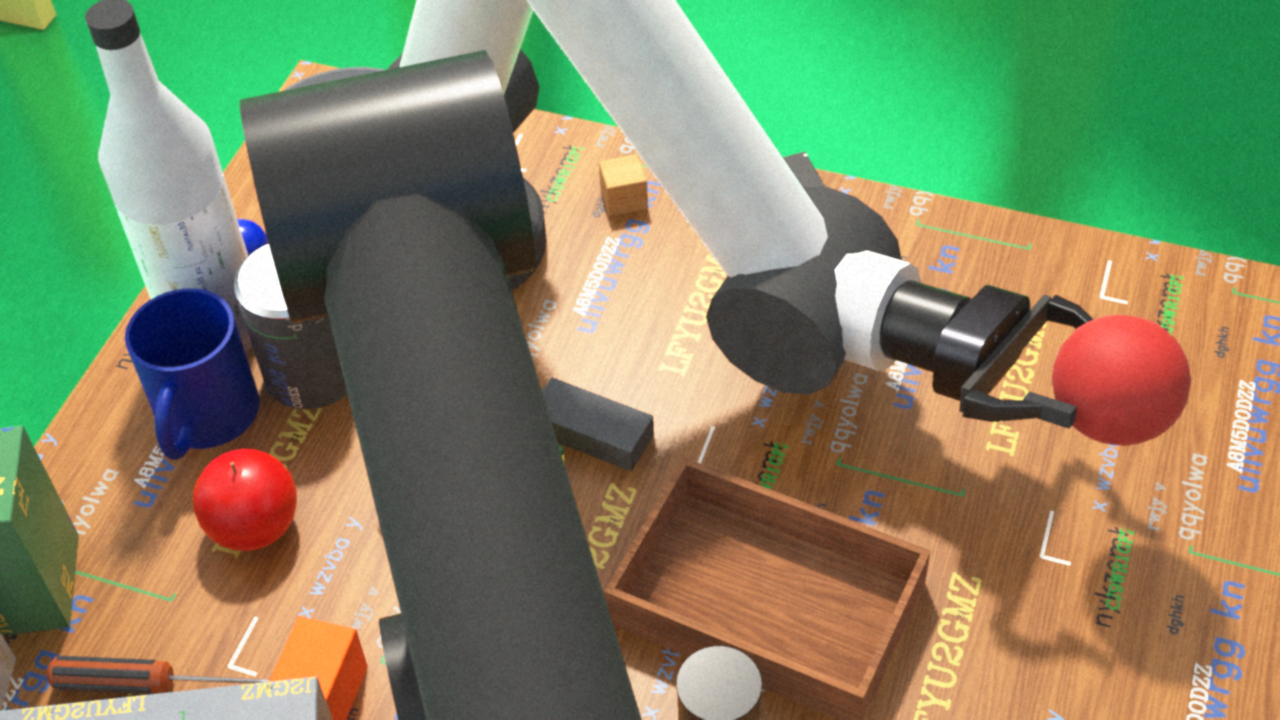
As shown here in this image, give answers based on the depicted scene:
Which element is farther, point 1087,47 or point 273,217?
point 1087,47

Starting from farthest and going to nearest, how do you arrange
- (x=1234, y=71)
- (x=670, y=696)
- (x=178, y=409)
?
(x=1234, y=71) > (x=178, y=409) > (x=670, y=696)

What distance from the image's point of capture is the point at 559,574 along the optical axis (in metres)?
0.615

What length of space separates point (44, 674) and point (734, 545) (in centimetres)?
46.2

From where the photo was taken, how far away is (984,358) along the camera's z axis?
1106 millimetres

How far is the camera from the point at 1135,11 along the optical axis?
2.437 m

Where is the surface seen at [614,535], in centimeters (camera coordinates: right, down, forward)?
(-1.7, 12.0, 118.8)

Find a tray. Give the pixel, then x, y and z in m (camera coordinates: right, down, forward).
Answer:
[769, 587], at (0.086, 0.151, 1.154)

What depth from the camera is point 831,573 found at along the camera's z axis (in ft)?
3.804

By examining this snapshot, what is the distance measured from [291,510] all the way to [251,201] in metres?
0.337

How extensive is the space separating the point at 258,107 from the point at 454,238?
9.8cm

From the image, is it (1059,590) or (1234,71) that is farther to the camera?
(1234,71)

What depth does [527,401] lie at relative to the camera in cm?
65.7

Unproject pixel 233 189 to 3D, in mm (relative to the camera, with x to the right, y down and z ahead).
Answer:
(-331, -139, 1414)

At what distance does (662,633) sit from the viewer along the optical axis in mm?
1119

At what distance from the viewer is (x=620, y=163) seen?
1.372 metres

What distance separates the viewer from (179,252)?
3.951 ft

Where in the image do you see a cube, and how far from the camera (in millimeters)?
(623, 185), 1357 millimeters

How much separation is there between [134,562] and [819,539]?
0.467m
